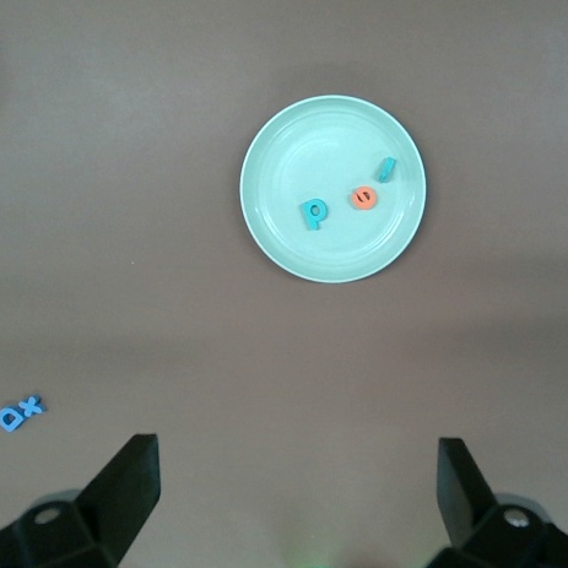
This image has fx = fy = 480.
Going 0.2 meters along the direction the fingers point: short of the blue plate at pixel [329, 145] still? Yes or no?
Yes.
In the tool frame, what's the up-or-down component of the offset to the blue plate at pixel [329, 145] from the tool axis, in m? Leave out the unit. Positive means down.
-0.159
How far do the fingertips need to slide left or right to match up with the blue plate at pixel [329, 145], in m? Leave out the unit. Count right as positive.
0.009
